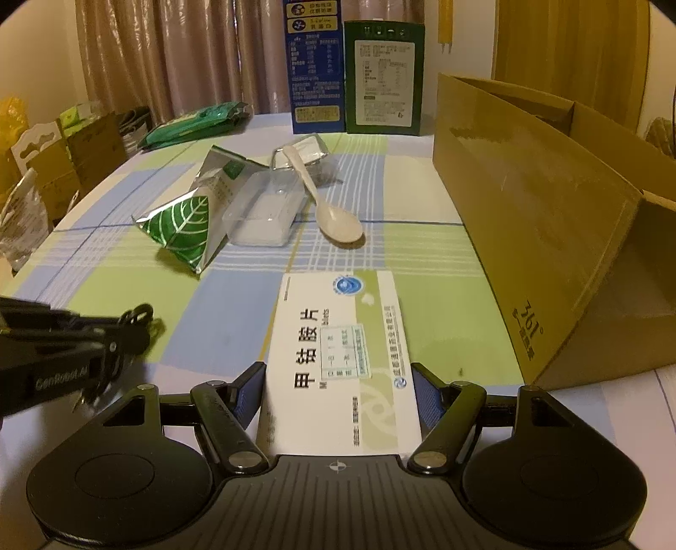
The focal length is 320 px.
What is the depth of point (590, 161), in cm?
9.0
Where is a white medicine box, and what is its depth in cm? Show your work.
Position in the image: (338, 356)
Opposite edges: (267, 367), (409, 361)
Apparent size = sqrt((409 - 267)**2 + (367 - 361)**2) = 142 px
Real size ~ 6.3 cm
Depth = focal length * real size / apparent size = 320 * 6.3 / 142 = 14.2 cm
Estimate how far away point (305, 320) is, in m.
0.155
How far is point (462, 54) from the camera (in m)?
0.649
